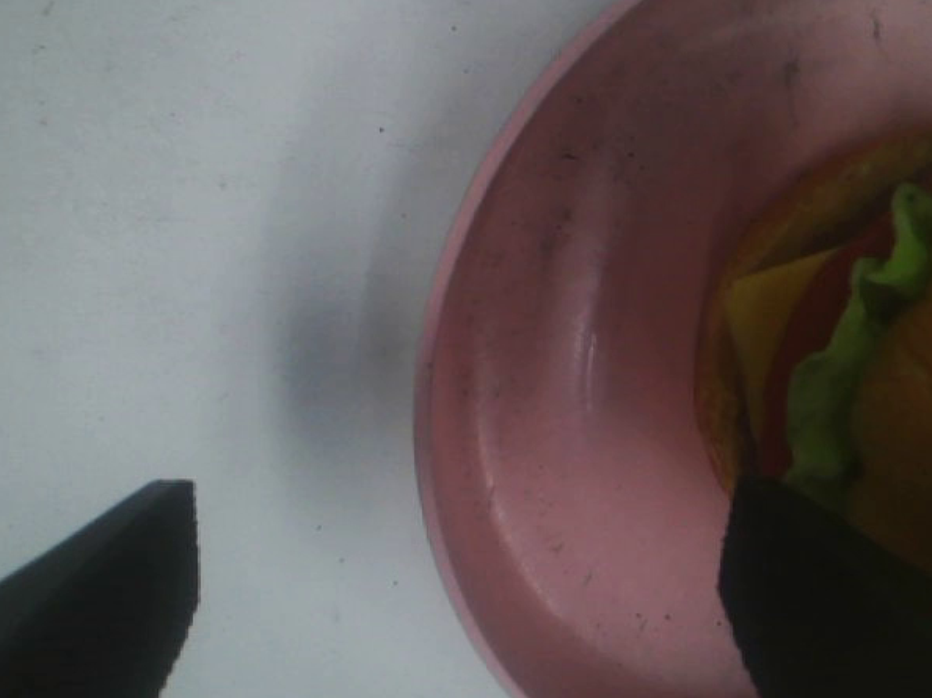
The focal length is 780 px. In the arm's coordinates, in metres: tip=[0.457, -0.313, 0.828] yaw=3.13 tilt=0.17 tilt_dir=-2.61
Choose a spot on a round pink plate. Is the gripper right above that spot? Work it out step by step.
Round pink plate: at (557, 425)
Going straight down, the gripper lands at: (419, 399)
Gap right in the image ≈ 0.034 m
Gap up in the image ≈ -0.009 m
Image right, in the arm's axes = (cos(yaw), sin(yaw)) = (cos(3.13), sin(3.13)) = (-1.000, 0.012)
Image up, in the arm's axes = (-sin(yaw), cos(yaw)) = (-0.012, -1.000)
Move = gap right × image right + gap up × image up = 0.034 × (-1.000, 0.012) + (-0.009) × (-0.012, -1.000) = (-0.034, 0.009) m
Target = tip + move = (0.457, -0.313) + (-0.034, 0.009) = (0.423, -0.304) m
Distance to move = √((-0.034)² + 0.009²) = 0.035 m
Lined up (within 0.02 m)? 0.035 ≥ 0.02, so no
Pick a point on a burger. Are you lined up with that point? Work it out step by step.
Burger: at (879, 349)
Going straight down, the gripper lands at: (419, 399)
Gap right in the image ≈ 0.065 m
Gap up in the image ≈ 0.029 m
Image right, in the arm's axes = (cos(yaw), sin(yaw)) = (cos(3.13), sin(3.13)) = (-1.000, 0.012)
Image up, in the arm's axes = (-sin(yaw), cos(yaw)) = (-0.012, -1.000)
Move = gap right × image right + gap up × image up = 0.065 × (-1.000, 0.012) + 0.029 × (-0.012, -1.000) = (-0.065, -0.028) m
Target = tip + move = (0.457, -0.313) + (-0.065, -0.028) = (0.392, -0.341) m
Distance to move = √((-0.065)² + (-0.028)²) = 0.071 m
Lined up (within 0.02 m)? 0.071 ≥ 0.02, so no
